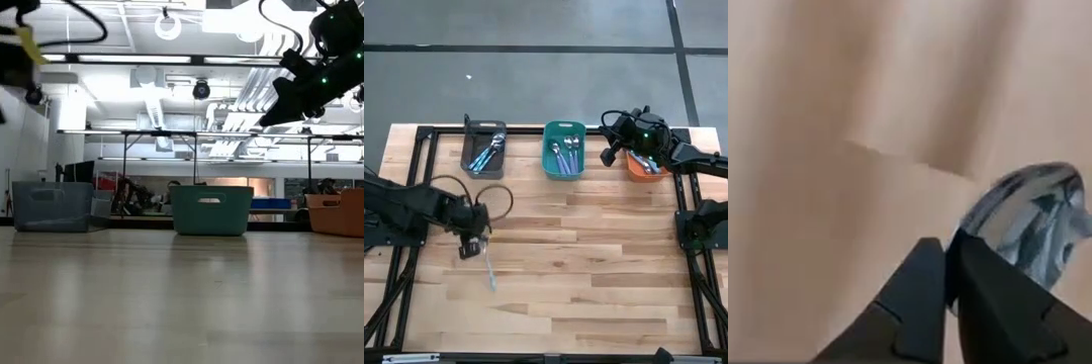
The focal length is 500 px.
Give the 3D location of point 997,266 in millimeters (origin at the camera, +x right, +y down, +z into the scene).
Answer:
(15, 15, 89)

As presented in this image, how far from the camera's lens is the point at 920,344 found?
0.202ft

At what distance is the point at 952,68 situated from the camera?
17.5 centimetres

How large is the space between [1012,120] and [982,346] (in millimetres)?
111

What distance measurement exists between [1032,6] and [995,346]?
5.36 inches

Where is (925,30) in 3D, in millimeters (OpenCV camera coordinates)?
(6, -53, 173)

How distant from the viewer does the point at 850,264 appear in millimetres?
177

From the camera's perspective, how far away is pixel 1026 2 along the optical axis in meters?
0.174

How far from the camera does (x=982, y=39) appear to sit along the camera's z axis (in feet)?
0.572

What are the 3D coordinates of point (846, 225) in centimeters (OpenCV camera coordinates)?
(-2.3, 1.5, 17.6)

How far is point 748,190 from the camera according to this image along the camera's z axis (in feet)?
0.570

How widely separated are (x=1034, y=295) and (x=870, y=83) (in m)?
0.114

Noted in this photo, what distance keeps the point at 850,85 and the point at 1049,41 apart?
0.072 metres

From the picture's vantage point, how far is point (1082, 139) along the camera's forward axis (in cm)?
17.8

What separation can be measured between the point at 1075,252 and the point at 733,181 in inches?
4.89

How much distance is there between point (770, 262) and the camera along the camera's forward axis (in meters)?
0.176

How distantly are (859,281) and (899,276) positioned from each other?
0.097 meters

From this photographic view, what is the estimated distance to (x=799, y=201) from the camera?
0.175 metres
